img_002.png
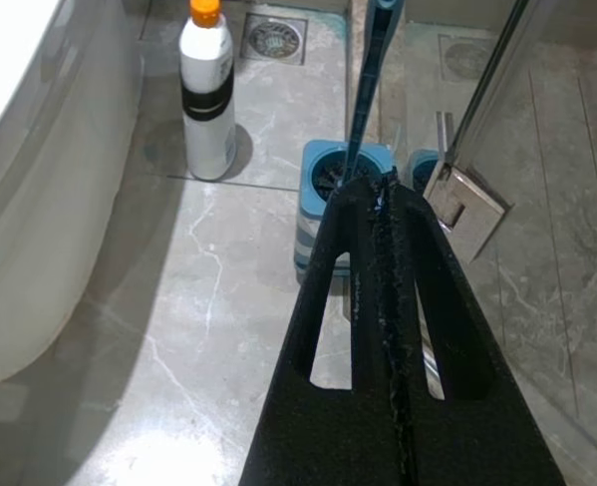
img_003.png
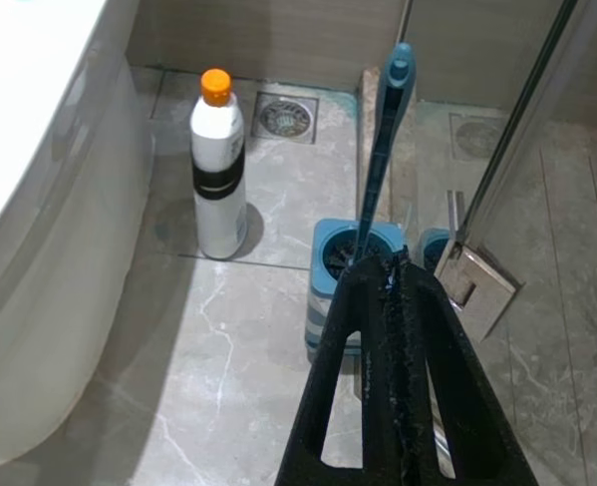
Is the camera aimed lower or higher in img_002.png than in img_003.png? lower
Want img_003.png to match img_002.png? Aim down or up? down
